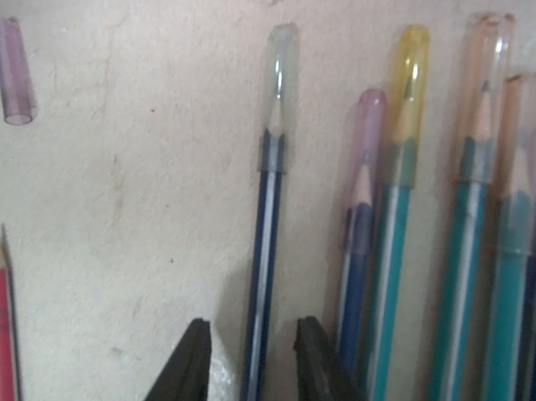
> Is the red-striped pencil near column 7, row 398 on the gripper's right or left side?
left
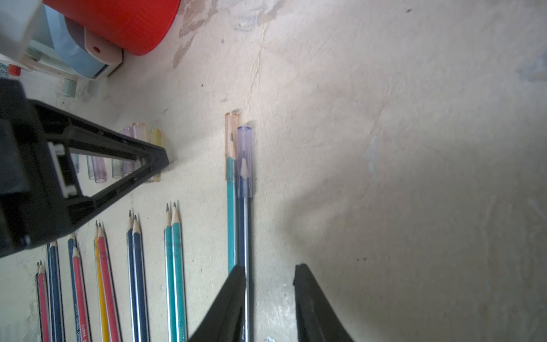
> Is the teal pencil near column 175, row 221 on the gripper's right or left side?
left
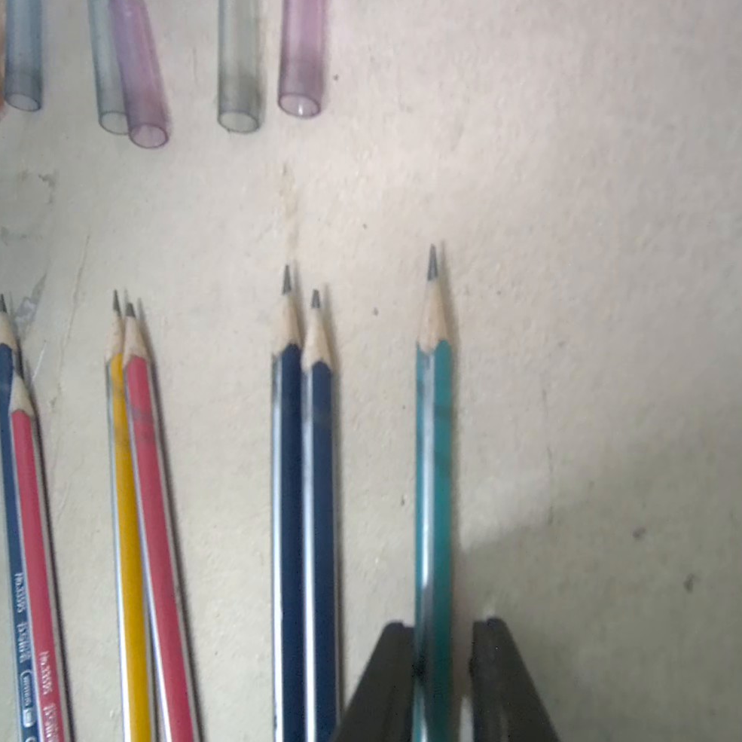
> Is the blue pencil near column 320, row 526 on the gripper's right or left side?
left
